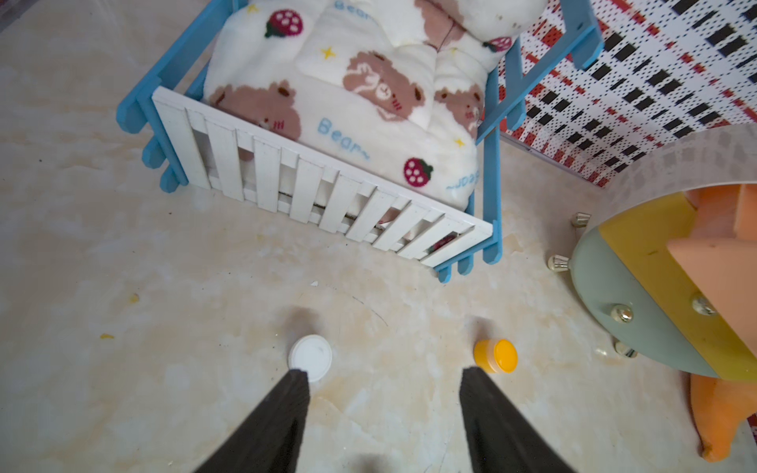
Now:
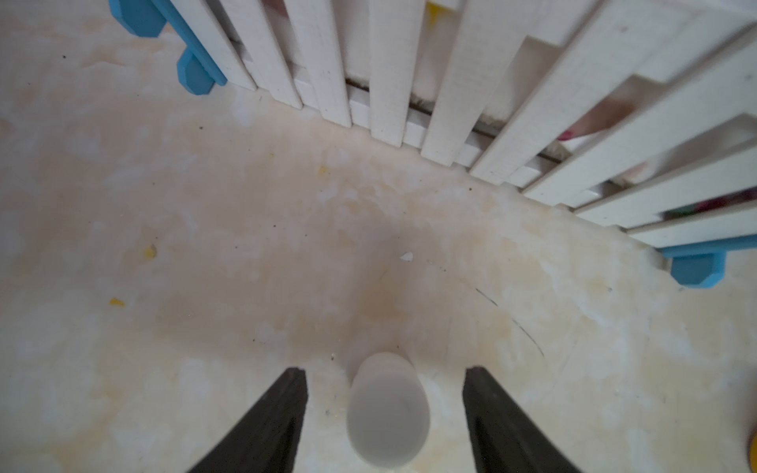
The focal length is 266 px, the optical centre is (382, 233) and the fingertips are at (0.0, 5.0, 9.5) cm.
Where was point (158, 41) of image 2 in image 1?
[131, 153]
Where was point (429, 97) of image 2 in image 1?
[322, 204]
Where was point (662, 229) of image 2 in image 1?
[429, 258]
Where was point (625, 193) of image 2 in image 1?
[409, 243]
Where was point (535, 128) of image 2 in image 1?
[369, 218]
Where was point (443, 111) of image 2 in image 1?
[329, 210]
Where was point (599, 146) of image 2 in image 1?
[392, 226]
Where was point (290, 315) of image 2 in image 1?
[244, 326]
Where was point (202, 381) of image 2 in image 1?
[183, 377]
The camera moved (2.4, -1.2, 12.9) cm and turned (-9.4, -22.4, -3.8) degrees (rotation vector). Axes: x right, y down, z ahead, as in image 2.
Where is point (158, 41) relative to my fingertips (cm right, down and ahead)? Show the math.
In image 1: (131, 153)
Lens distortion: small
Without the rotation = (131, 153) rotated by (9.4, 22.4, 3.8) degrees = (278, 116)
Shift in x = 278 - 158 = 120 px
Pixels from centre = 278 - 382 = -104 px
Depth = (focal length * move right - pixels from centre * move ahead) / shift = (266 * 2.4 - (-104) * 12.9) / 120 = (638.4 - (-1341.6)) / 120 = 1980 / 120 = 16.5 cm
Right of the camera ≈ -13.9 cm
Down from the camera ≈ -11.2 cm
Offset = (right, down, depth) - fingertips = (-13.9, -11.2, 16.5) - (0.0, 5.0, 9.5) = (-13.9, -16.2, 7.0) cm
Would the fingertips close on that exact spot? no
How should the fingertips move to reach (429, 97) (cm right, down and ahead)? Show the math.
In image 1: (322, 204)
Lens distortion: small, but non-square pixels can throw off triangulation
Depth ≈ 11.6 cm
Right of the camera ≈ 2.0 cm
Down from the camera ≈ -5.5 cm
Offset = (right, down, depth) - fingertips = (2.0, -5.5, 11.6) - (0.0, 5.0, 9.5) = (2.0, -10.5, 2.1) cm
Would the fingertips close on that exact spot? no
